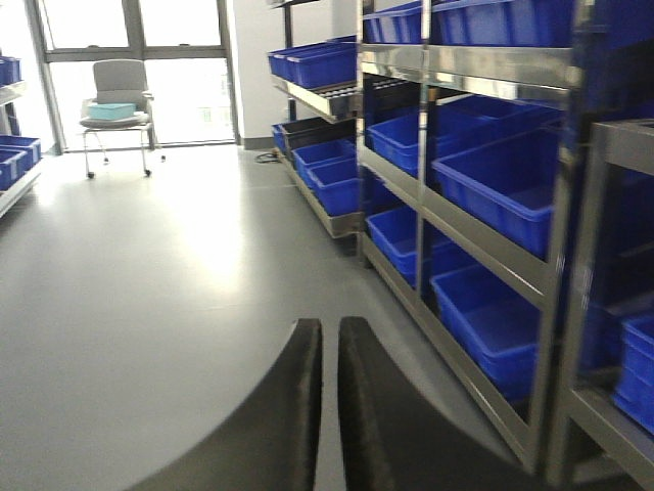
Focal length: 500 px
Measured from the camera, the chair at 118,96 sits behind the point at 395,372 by 4.25 m.
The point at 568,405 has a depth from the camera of 0.98 m.
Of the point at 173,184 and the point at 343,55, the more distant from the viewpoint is the point at 173,184.
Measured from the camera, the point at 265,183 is 3.80 m away.
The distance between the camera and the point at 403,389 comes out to 0.09 m.
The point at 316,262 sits 2.46 m from the camera.
